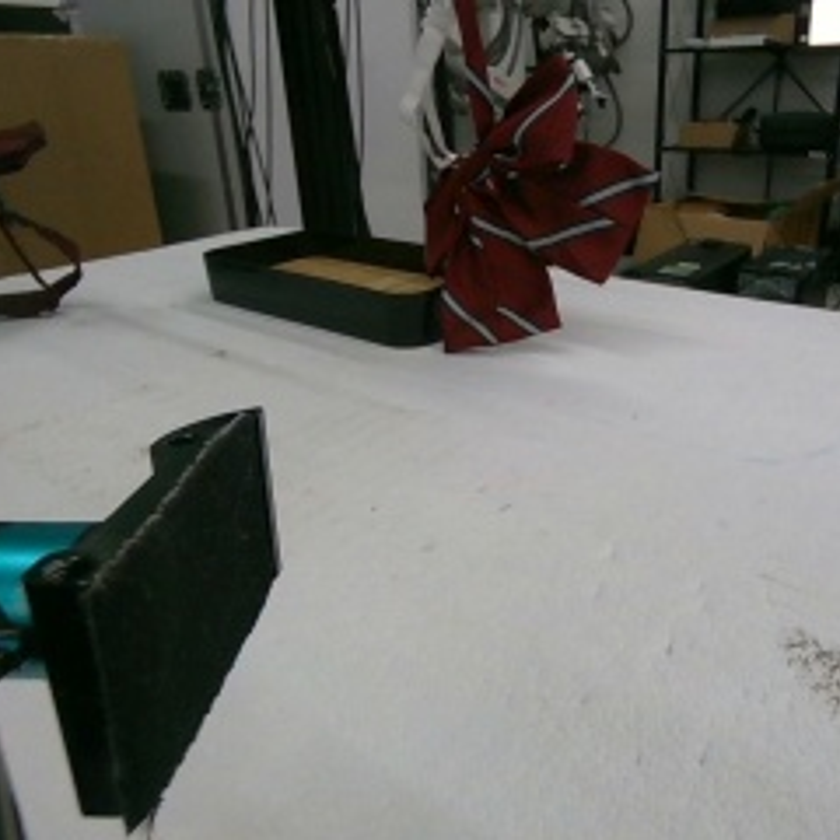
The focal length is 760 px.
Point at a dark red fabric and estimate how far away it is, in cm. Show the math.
Location: (537, 204)
Opposite edges: (518, 337), (562, 56)
Span in the image = sqrt((562 - 518)**2 + (337 - 56)**2) = 284 px
True span ~ 13.7 cm
Distance = focal length * true span / span in the image = 760 * 13.7 / 284 = 36.7 cm
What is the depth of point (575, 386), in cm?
35.4
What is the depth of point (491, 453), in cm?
29.9
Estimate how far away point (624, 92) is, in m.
3.206
